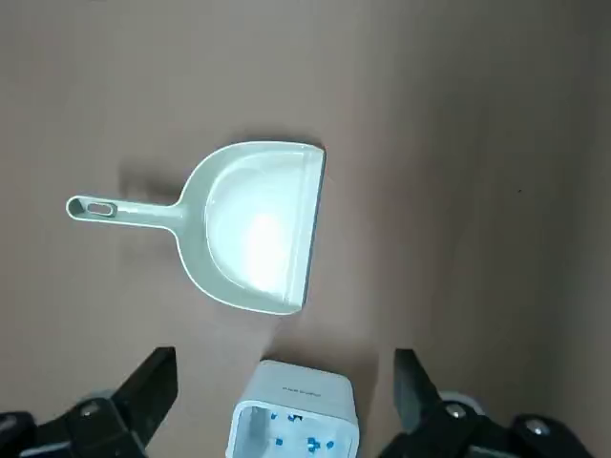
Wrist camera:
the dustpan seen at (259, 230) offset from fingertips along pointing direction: 37 cm.
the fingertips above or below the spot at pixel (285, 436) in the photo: Above.
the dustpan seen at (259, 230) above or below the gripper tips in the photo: Above.
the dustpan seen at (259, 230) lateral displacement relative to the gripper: Left: 7 cm.
